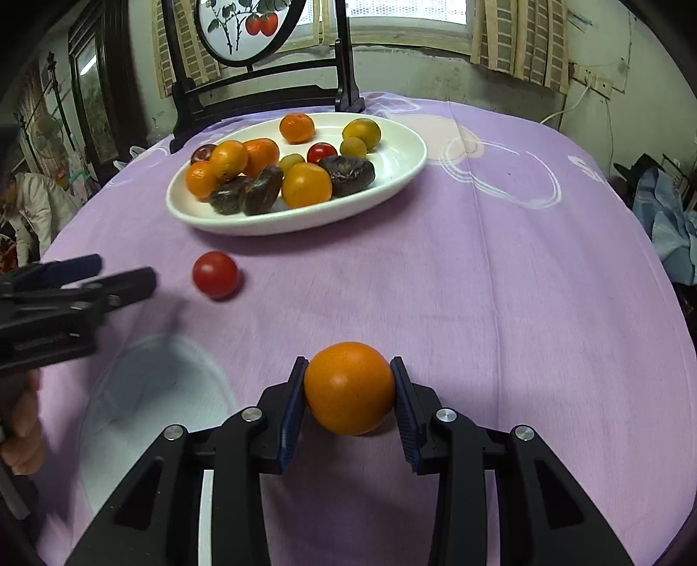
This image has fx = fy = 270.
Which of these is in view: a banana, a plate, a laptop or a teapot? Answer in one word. Plate
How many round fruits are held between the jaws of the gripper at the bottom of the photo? One
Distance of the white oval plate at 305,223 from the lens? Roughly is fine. 6 inches
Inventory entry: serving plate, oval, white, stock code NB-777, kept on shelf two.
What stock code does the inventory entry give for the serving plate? NB-777
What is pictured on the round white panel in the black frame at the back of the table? Red fruits and leaves
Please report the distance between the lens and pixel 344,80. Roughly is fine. 12 inches
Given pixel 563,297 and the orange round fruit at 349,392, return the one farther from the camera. pixel 563,297
